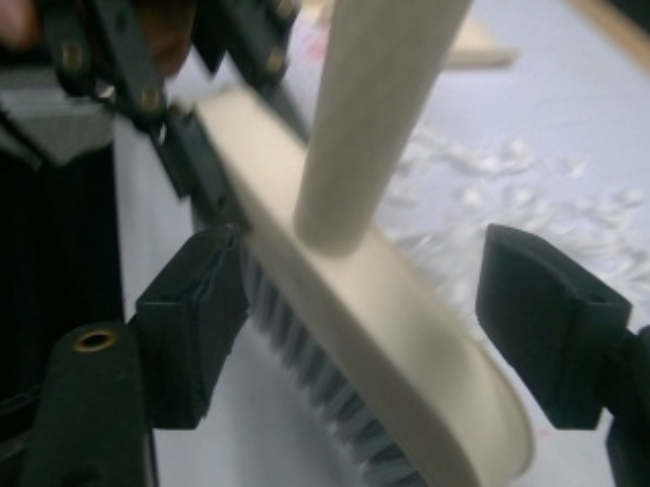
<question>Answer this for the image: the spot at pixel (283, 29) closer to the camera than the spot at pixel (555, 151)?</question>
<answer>yes</answer>
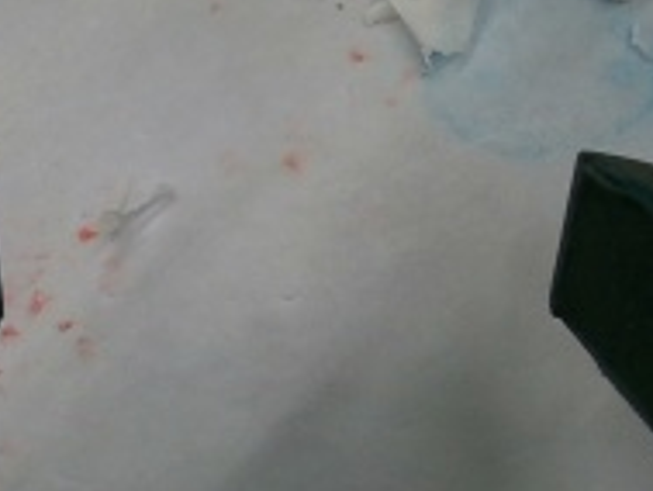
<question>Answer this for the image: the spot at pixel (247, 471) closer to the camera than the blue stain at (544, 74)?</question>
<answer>yes</answer>
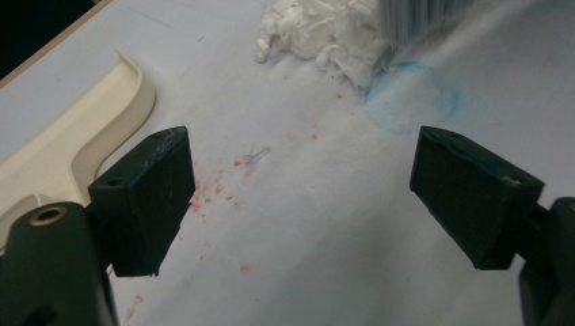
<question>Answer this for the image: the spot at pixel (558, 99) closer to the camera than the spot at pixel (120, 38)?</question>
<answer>yes</answer>
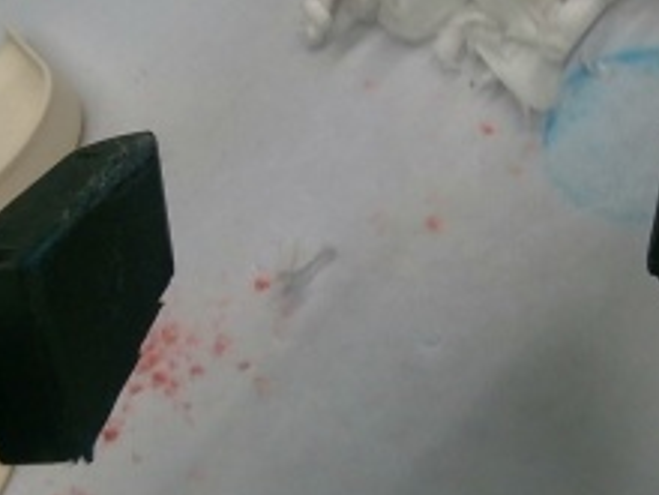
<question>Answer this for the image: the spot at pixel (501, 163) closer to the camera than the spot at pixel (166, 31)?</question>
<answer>yes</answer>
